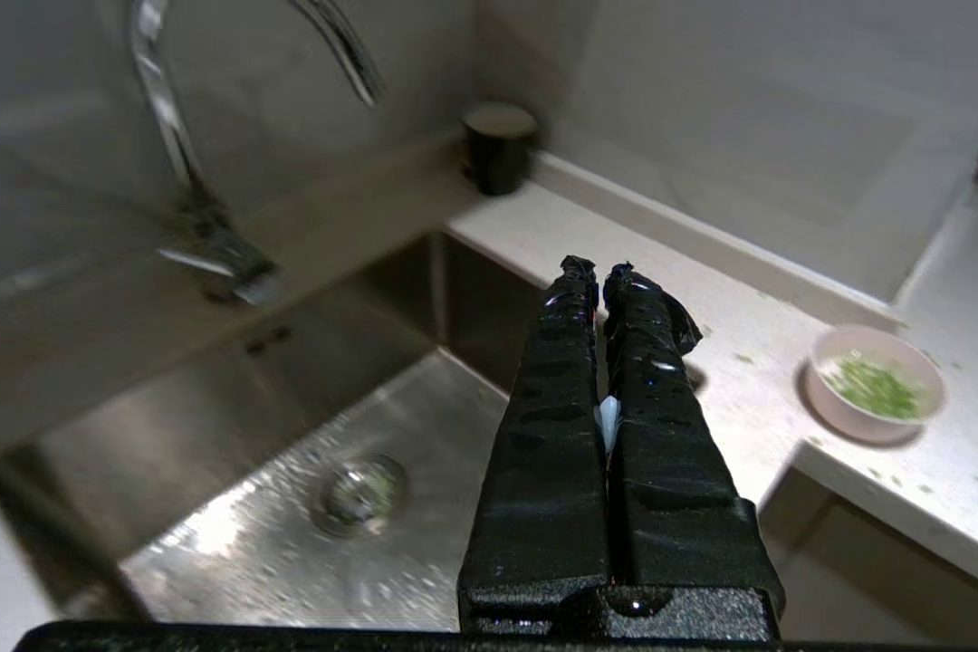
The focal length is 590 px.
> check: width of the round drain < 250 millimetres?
yes
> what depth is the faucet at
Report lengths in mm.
537 millimetres
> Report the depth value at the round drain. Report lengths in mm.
706 millimetres
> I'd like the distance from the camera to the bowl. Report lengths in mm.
582 millimetres
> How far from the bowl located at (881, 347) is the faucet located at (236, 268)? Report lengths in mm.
622 millimetres
